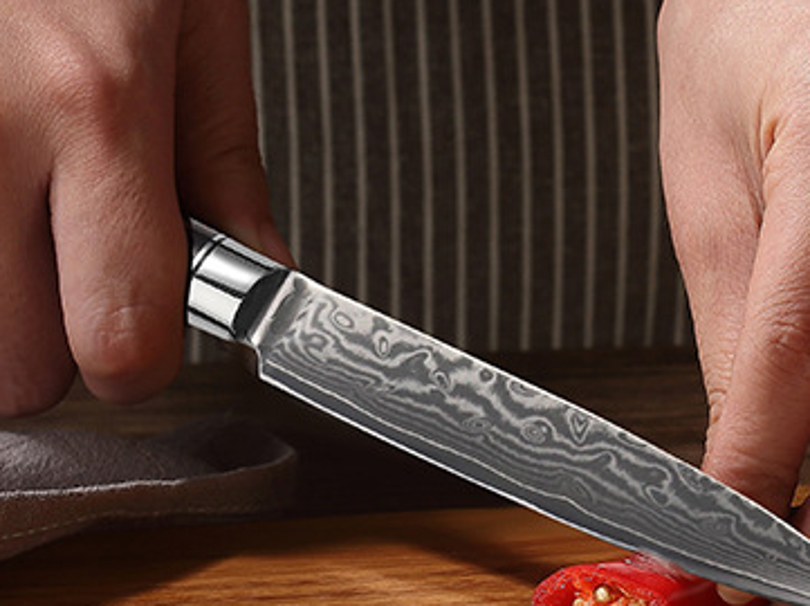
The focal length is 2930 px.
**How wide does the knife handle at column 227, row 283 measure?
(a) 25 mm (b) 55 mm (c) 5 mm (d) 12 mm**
(a)

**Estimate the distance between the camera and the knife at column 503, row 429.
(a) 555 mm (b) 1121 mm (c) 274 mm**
(a)

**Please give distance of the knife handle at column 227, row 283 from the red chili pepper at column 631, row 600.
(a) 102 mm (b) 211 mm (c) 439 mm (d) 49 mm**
(a)

